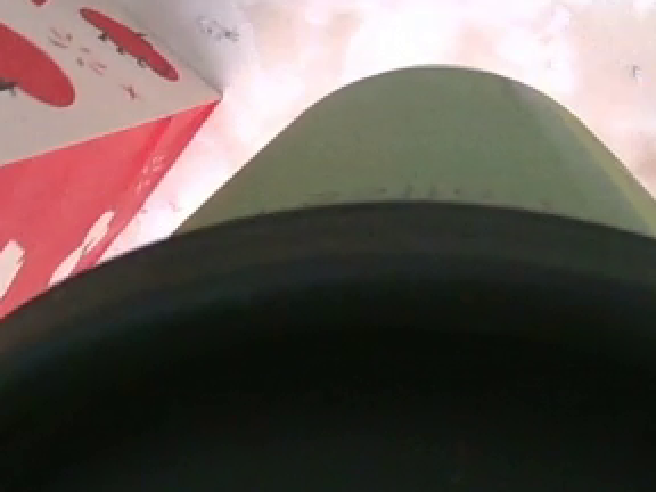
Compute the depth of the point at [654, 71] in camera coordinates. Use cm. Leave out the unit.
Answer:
30.2
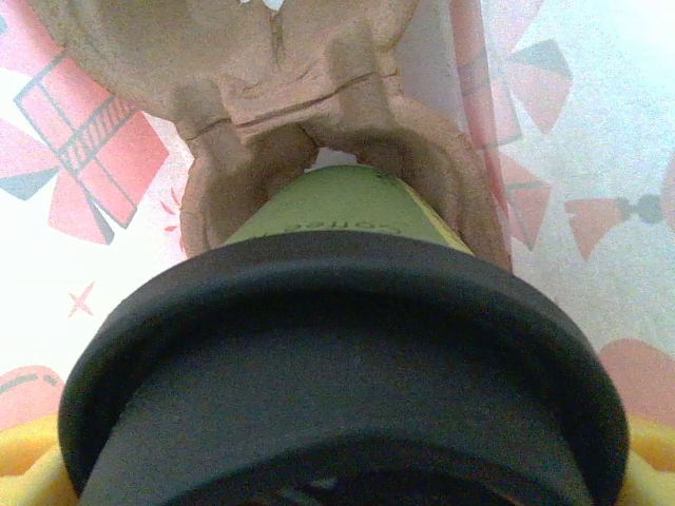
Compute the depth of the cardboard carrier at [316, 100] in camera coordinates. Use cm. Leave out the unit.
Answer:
12.5
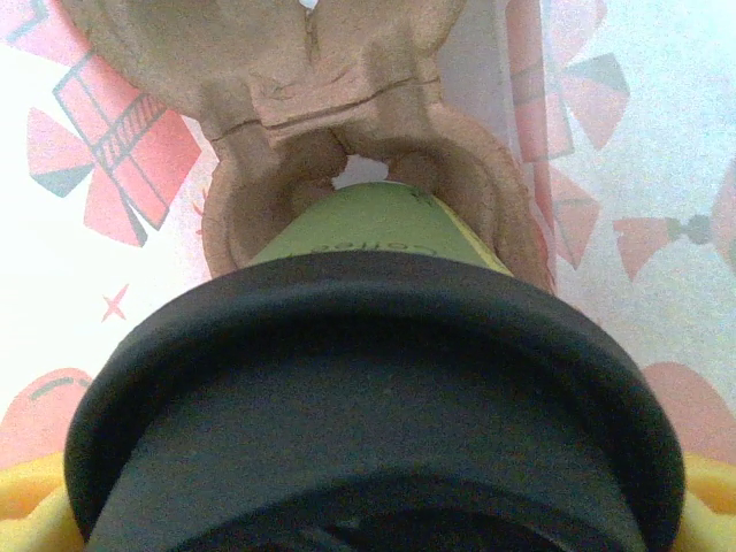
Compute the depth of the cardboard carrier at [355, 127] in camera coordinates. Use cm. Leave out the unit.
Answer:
14.0
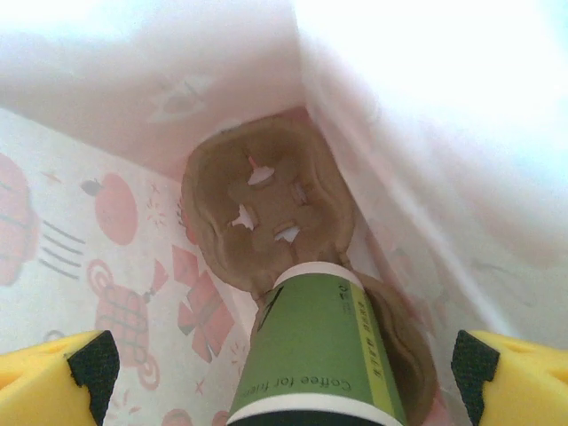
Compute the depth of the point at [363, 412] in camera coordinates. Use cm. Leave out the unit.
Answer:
12.1
